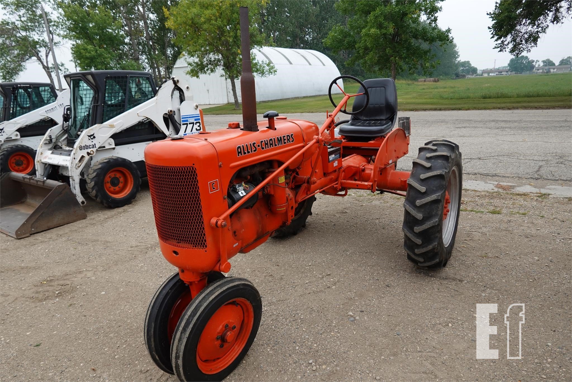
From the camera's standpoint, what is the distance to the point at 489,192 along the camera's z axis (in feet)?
19.1

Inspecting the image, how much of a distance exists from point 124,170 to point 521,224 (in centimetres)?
605

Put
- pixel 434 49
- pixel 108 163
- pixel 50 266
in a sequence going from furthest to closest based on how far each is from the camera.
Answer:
pixel 434 49 > pixel 108 163 > pixel 50 266

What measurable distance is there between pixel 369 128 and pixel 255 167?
6.95 ft

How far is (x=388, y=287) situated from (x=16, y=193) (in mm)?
6216

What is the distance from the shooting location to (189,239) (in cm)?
246

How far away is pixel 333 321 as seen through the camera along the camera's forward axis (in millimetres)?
3064

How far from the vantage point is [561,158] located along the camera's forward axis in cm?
725

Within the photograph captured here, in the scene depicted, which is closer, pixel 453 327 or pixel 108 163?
pixel 453 327

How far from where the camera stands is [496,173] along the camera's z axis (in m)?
6.75

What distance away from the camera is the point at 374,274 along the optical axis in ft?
12.3

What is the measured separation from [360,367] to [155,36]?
4051 cm

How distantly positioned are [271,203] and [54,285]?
263 centimetres

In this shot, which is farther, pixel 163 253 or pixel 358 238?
pixel 358 238

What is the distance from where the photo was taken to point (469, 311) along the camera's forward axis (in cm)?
307

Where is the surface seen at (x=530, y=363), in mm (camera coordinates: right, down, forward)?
(1590, 1118, 2514)

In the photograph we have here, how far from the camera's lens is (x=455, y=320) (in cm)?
298

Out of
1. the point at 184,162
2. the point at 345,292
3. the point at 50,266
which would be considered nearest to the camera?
the point at 184,162

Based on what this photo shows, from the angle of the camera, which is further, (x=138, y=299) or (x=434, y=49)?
(x=434, y=49)

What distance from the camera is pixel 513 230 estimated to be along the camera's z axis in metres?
4.44

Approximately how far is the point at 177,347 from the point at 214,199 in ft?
2.93

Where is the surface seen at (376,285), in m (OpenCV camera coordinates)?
(0.83, 0.86, 3.55)

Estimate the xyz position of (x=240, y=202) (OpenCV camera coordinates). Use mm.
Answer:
(-306, 78, 2578)
